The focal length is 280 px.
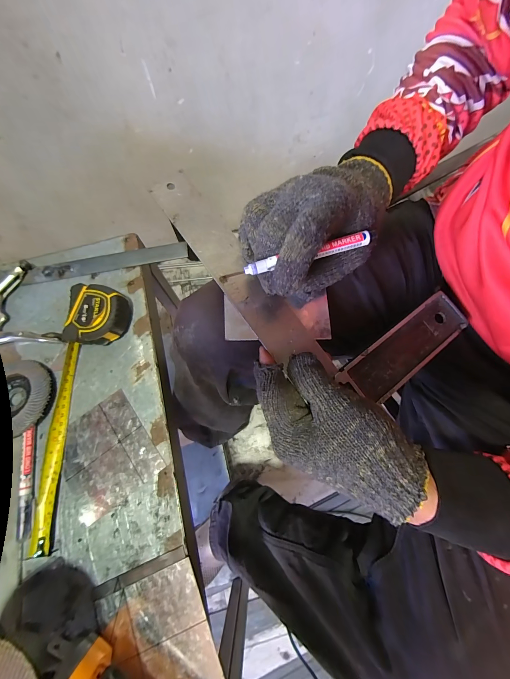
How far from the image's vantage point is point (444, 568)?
0.244m

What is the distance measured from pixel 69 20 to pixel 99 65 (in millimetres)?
63

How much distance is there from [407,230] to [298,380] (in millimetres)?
231

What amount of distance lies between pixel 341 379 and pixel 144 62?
0.705m

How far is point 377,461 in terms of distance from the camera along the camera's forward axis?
183 mm

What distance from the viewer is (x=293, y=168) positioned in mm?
852

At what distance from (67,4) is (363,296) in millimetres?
667

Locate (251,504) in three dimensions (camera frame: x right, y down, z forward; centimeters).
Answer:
(-0.7, 32.5, 54.5)

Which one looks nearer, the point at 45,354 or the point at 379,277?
the point at 379,277

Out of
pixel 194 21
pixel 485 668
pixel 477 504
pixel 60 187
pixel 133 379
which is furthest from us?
pixel 60 187

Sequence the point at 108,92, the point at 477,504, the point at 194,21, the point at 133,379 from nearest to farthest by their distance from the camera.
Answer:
the point at 477,504 < the point at 133,379 < the point at 194,21 < the point at 108,92

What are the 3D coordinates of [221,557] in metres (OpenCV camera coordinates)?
(-0.065, 0.420, 0.534)

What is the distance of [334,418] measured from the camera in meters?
0.198

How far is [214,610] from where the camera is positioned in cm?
70.7

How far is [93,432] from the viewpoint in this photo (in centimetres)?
32.8

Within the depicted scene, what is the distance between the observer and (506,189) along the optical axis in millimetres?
245

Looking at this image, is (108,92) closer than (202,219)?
No

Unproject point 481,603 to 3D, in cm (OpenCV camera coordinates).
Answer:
(18.7, 21.9, 22.9)

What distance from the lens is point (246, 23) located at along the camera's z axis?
1.725 feet

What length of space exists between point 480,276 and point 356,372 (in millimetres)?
149

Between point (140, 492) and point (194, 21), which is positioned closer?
point (140, 492)

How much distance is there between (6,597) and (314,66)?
1017 mm

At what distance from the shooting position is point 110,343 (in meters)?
0.358
